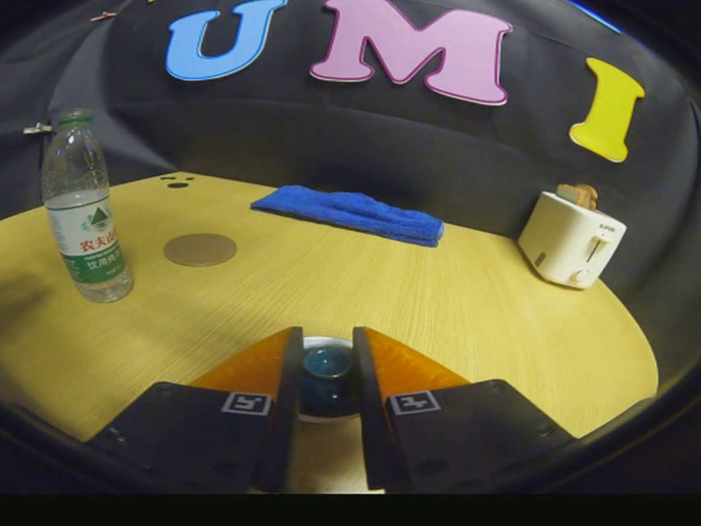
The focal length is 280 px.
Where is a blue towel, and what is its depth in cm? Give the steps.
Pixel: (354, 211)
Endpoints: (271, 193), (442, 230)
Size in the image = sqrt((442 - 271)**2 + (230 - 193)**2) = 175 px
Physical size ~ 38.7 cm
Depth = focal length * physical size / size in the image = 280 * 38.7 / 175 = 61.9 cm
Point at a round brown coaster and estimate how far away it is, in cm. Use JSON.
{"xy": [197, 250], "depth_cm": 38.3}
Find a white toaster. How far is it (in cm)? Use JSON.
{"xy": [568, 257], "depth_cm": 37.2}
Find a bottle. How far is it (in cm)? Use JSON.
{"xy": [96, 270], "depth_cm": 20.7}
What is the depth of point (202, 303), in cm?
28.1
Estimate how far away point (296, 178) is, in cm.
69.4
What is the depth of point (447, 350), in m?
0.25
